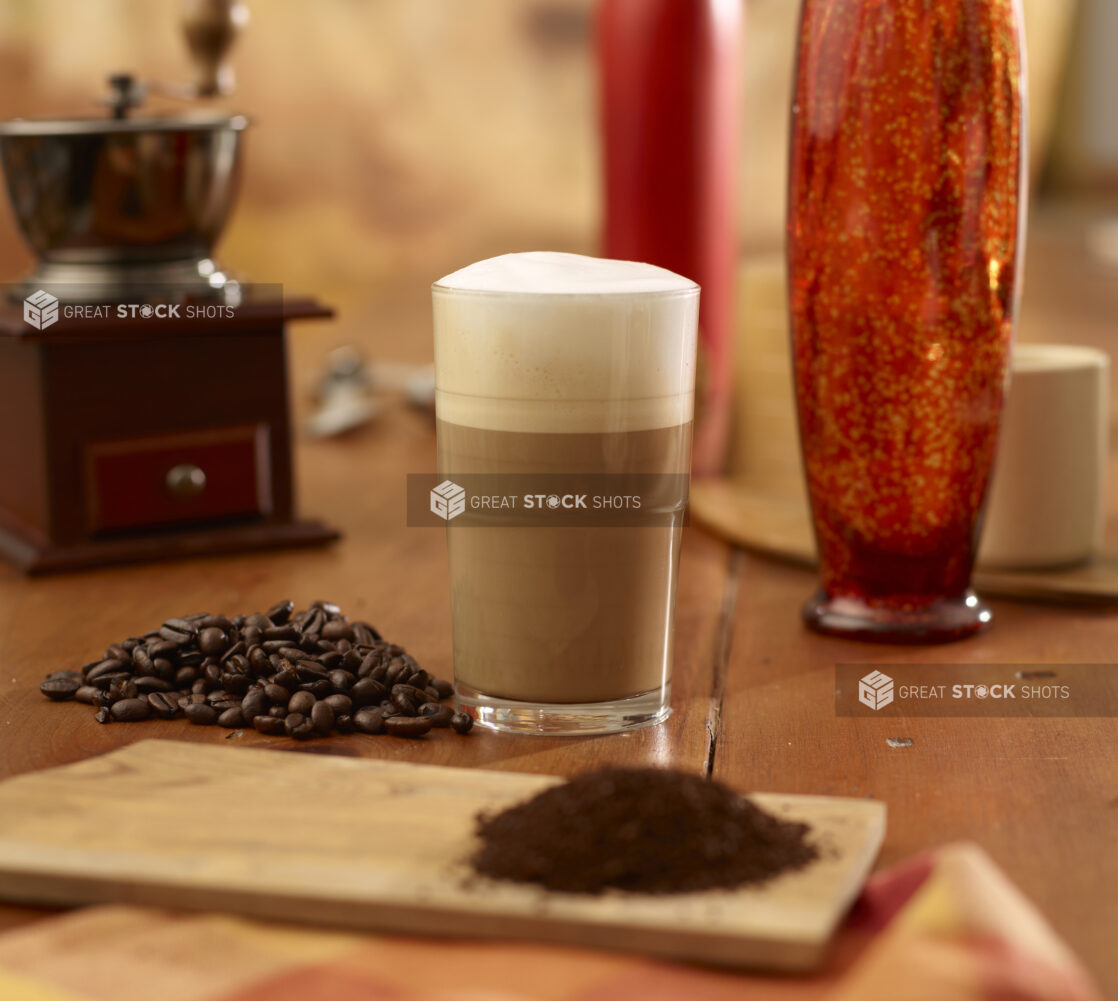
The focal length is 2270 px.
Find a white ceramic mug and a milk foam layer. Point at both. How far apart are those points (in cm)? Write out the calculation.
White ceramic mug: pixel (1050, 461), depth ≈ 86.5 cm
Milk foam layer: pixel (564, 345), depth ≈ 68.6 cm
Offset across the image ≈ 18.8 cm
Depth offset = 86.5 - 68.6 = 17.9 cm
Distance = √(offset across the image² + depth offset²) = √(18.8² + 17.9²) = 26.0 cm
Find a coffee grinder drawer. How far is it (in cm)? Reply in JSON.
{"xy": [177, 478], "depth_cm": 94.0}
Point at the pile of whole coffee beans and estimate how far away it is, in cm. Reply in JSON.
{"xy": [265, 676], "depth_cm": 74.5}
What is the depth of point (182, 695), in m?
0.746
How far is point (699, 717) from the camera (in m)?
0.737
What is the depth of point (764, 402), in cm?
104.9
